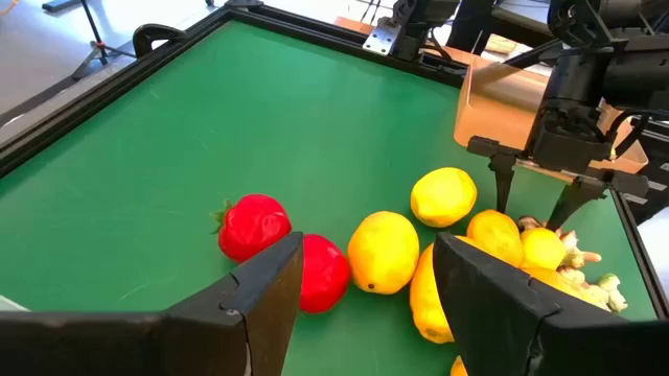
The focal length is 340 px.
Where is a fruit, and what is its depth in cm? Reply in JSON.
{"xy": [384, 249], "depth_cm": 29.6}
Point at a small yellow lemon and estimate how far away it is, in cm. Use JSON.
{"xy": [493, 233], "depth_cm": 34.8}
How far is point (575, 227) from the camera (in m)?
0.438
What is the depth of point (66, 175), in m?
0.364
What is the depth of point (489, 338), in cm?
7.4
